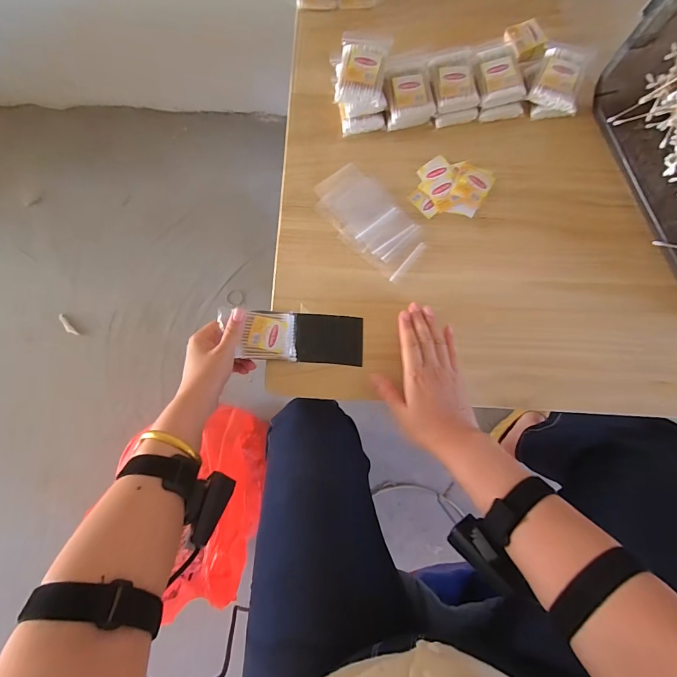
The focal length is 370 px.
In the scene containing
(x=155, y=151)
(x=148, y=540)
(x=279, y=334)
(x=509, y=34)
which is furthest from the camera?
(x=155, y=151)

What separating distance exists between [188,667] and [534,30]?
3.453 feet

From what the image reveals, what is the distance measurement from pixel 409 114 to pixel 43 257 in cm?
108.6

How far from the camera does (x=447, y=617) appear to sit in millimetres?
462

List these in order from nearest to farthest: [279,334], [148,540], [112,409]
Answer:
1. [148,540]
2. [279,334]
3. [112,409]

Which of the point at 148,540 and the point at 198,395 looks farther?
the point at 198,395

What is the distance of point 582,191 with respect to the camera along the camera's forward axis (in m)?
0.523

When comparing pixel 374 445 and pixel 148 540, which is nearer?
pixel 148 540

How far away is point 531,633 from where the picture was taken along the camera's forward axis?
0.414 meters

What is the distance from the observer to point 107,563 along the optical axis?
0.882 feet

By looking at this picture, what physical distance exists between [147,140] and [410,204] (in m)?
1.002

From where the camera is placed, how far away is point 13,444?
3.304 ft

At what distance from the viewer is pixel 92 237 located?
3.529 feet

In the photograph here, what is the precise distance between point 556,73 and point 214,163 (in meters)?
0.890

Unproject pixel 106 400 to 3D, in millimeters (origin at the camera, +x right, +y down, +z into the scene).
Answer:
(-603, 161, 974)

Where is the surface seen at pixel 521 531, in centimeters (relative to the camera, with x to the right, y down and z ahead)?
(15.4, 16.2, 31.4)

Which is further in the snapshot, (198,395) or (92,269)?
(92,269)

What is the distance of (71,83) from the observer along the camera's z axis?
1269mm

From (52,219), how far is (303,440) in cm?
107.4

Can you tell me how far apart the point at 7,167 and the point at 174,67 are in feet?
2.435

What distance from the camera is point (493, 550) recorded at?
1.100ft

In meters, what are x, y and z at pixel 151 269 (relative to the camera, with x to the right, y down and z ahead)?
(-0.520, -0.191, 1.040)

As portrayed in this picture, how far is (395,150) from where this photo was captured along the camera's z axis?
528 millimetres
